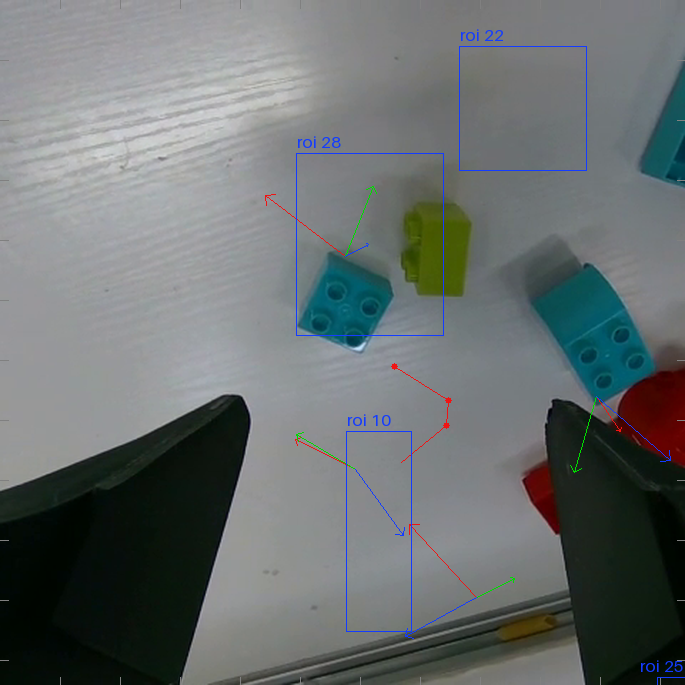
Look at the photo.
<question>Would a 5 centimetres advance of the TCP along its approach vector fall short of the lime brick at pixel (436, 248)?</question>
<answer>yes</answer>
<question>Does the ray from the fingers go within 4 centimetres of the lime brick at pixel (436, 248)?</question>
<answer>yes</answer>
